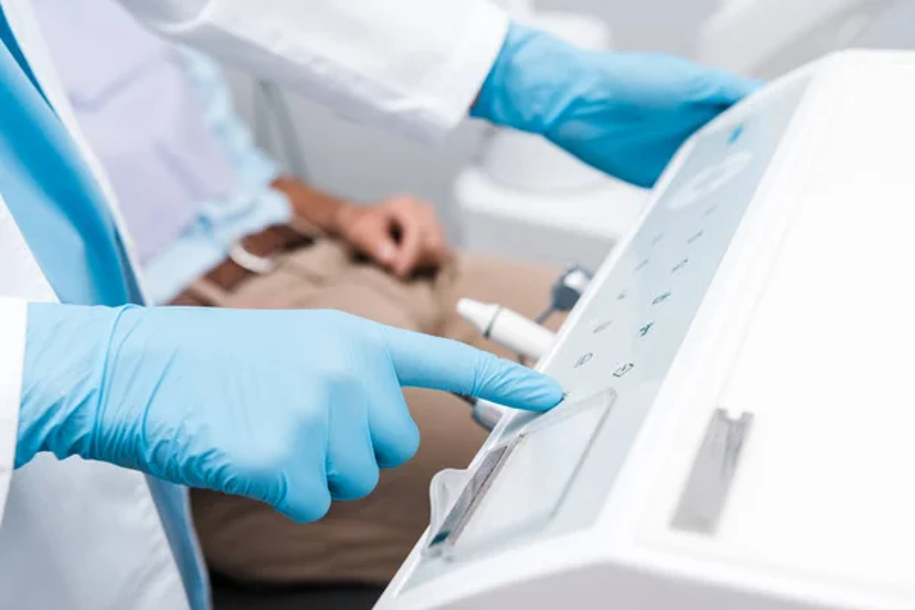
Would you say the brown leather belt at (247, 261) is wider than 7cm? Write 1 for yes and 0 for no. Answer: 0
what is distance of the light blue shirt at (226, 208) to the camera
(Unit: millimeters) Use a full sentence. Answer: In camera coordinates, the light blue shirt at (226, 208) has a depth of 1094mm.
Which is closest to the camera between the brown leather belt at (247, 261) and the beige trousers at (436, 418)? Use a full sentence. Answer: Checking the brown leather belt at (247, 261) against the beige trousers at (436, 418), the one with less depth is the beige trousers.
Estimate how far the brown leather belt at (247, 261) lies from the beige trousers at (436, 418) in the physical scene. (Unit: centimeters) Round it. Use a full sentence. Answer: The vector from the beige trousers at (436, 418) to the brown leather belt at (247, 261) has a length of 28cm.
